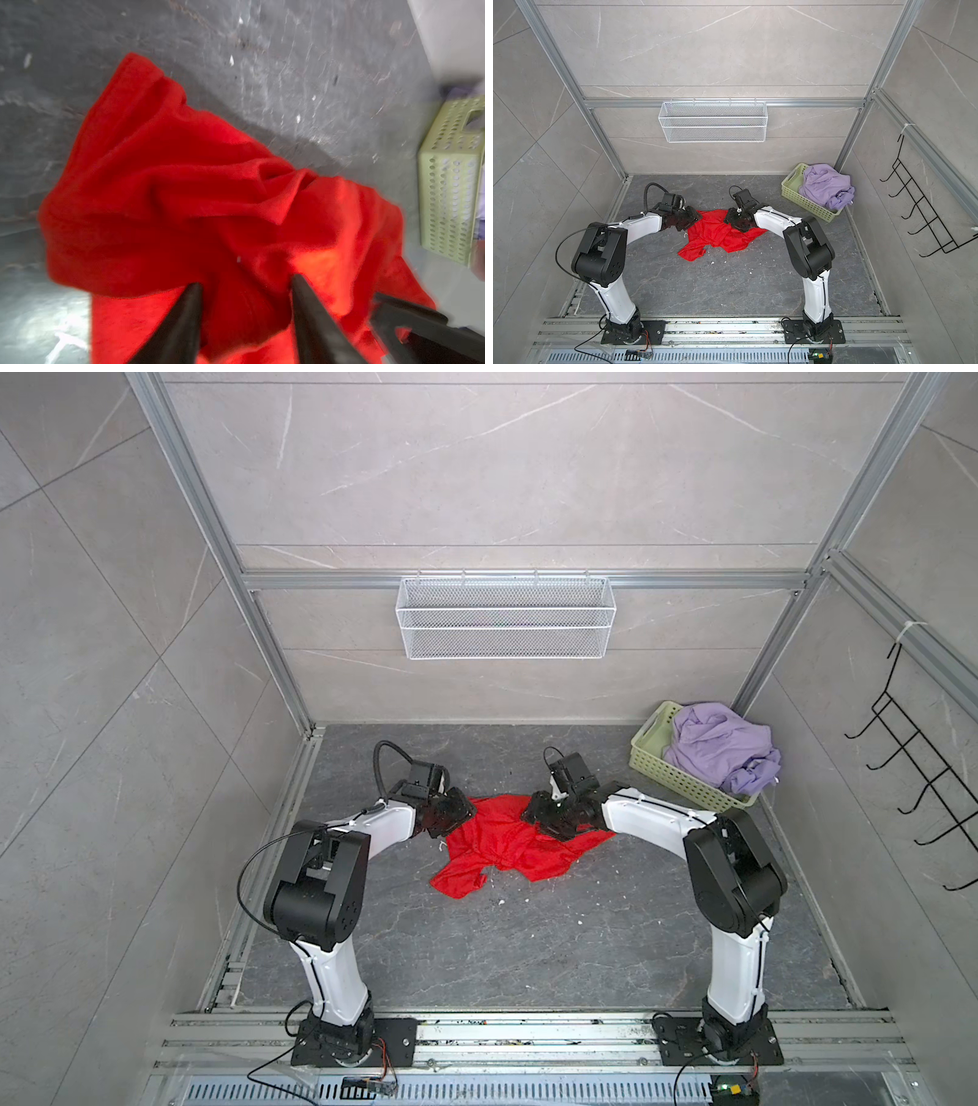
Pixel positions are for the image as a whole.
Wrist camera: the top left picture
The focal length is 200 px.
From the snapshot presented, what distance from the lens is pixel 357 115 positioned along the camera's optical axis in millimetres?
233

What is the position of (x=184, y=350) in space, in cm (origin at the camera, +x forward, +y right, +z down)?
(7.1, -1.9, 5.3)

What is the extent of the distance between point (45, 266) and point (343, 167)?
24.8 centimetres

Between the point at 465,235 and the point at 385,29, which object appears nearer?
the point at 385,29

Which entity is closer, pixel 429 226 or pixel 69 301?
pixel 69 301

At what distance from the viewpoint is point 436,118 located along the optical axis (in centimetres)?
42.6

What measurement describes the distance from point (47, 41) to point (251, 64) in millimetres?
105

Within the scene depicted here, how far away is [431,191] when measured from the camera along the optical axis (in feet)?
1.358

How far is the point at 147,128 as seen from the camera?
0.091 meters

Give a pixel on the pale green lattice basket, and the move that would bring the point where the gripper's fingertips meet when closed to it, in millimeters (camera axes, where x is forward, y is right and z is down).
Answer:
(451, 176), offset (275, 388, -57)

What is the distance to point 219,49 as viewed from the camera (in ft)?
0.409

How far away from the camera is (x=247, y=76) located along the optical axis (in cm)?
13.9

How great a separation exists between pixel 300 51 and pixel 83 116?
0.521 ft

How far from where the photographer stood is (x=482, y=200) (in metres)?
0.420

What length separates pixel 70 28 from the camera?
0.280ft

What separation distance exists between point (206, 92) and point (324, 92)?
4.93 inches

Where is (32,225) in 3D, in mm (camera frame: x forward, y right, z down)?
(87, -87, 17)

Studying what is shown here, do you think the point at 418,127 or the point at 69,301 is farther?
the point at 418,127
